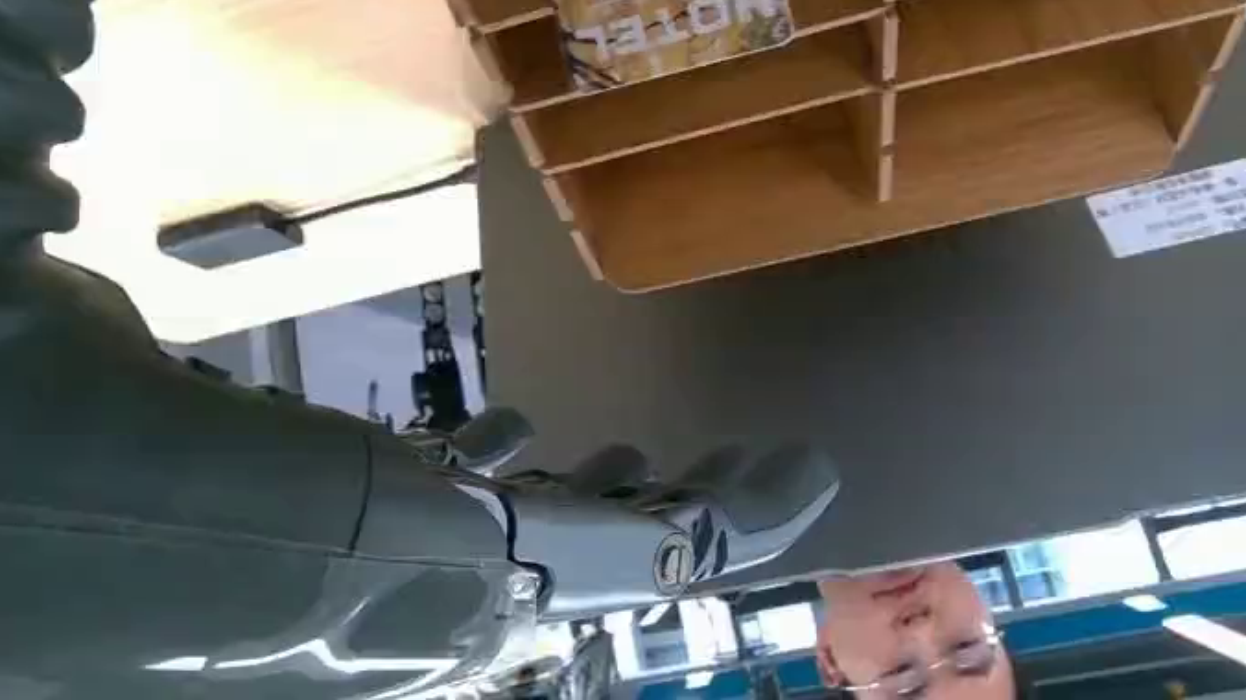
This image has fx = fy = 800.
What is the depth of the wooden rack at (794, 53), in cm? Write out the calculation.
Real span ≈ 20.2 cm
Endpoints: (483, 53), (1228, 53)
Span in pixels = 1228 − 483 = 745 px
Depth = focal length × real span ÷ span in pixels = 800 × 20.2 ÷ 745 = 21.7 cm
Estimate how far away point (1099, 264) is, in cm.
31.1
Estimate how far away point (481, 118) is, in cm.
43.1
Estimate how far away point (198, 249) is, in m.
0.494
